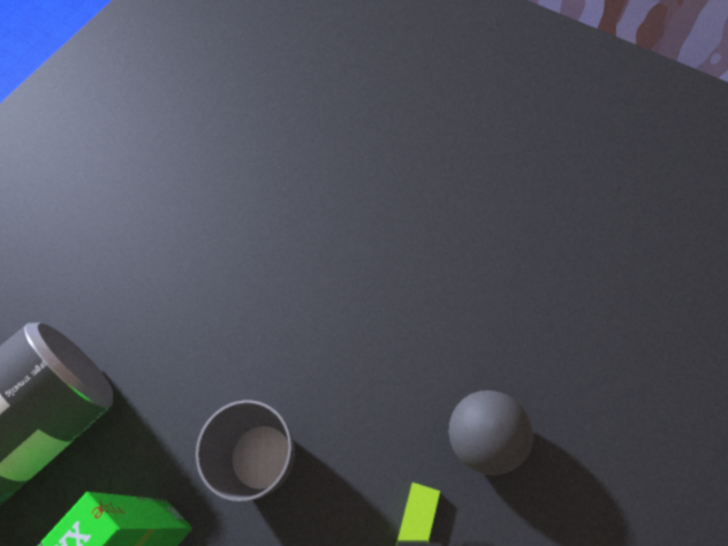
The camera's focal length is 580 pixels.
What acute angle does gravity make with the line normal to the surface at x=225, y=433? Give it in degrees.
79
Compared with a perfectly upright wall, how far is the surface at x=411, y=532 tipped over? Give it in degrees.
90
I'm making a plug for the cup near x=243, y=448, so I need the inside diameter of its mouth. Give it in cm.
4.7
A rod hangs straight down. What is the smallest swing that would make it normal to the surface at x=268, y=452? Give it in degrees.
0
